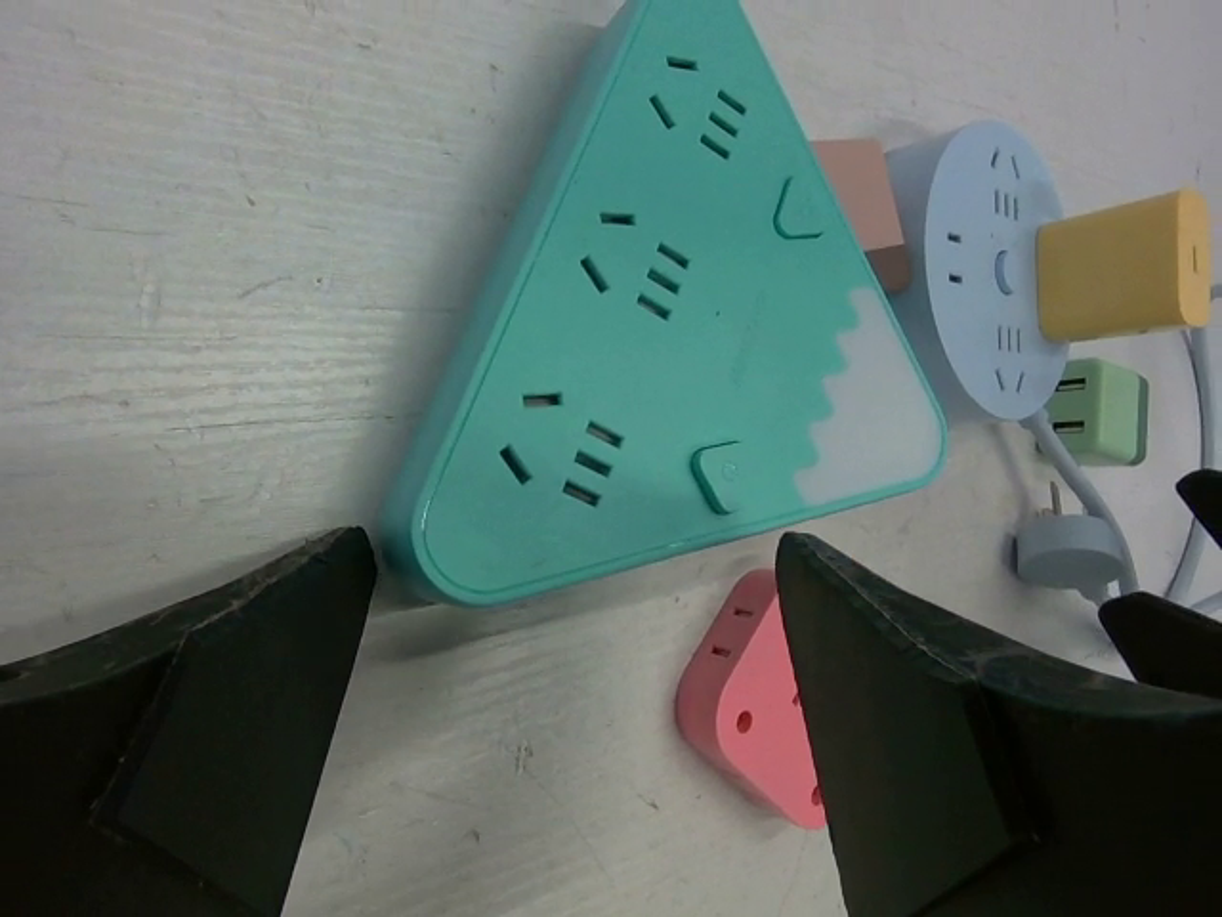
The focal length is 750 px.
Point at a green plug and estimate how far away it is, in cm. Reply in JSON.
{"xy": [1100, 402], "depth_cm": 30.2}
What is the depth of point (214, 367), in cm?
13.8
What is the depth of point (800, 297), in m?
0.171
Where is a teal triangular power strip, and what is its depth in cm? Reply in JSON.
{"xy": [684, 373], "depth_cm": 15.6}
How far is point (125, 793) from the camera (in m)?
0.076
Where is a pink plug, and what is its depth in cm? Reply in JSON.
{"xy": [736, 705], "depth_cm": 19.3}
